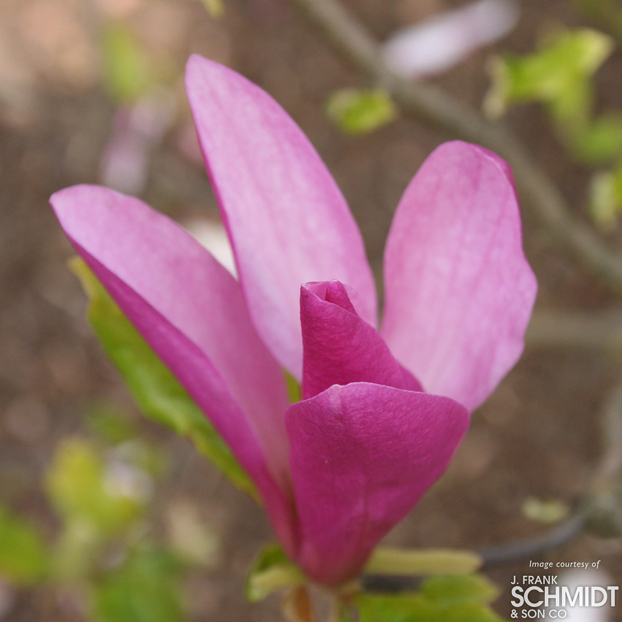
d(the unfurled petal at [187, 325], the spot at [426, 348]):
4.5 centimetres
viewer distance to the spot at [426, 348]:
20.4 centimetres
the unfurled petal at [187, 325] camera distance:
20.0 centimetres
